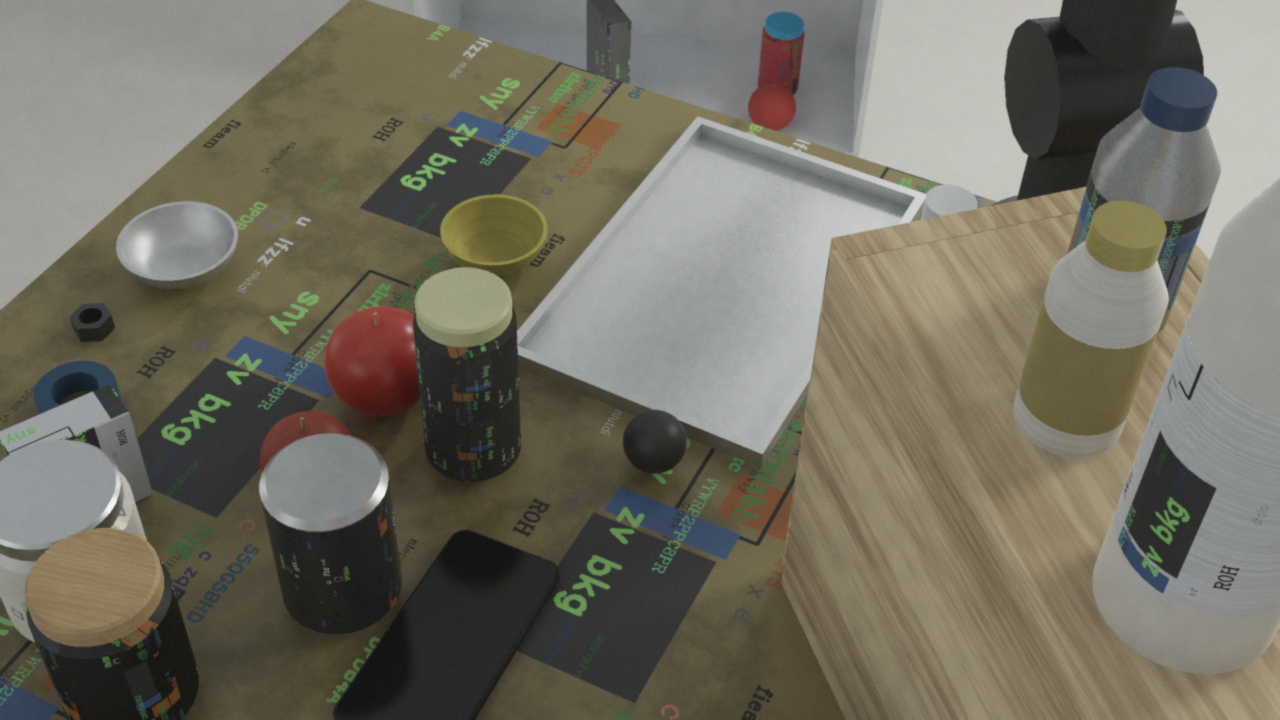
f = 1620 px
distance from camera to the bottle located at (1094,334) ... 68 centimeters
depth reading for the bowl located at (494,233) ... 125 centimeters
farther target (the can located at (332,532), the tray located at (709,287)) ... the tray
